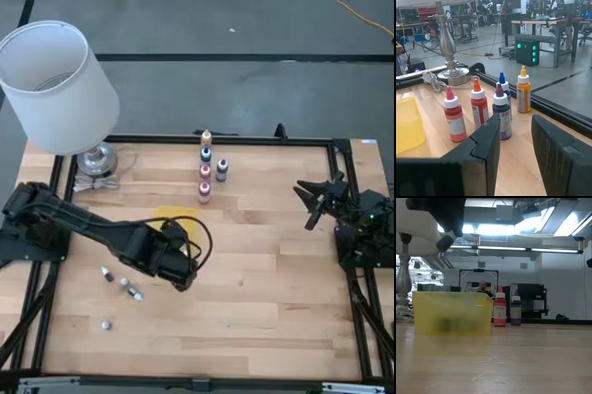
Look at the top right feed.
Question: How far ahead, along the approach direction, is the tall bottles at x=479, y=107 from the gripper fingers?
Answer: 243 mm

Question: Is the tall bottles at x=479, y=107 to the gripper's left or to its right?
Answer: Left

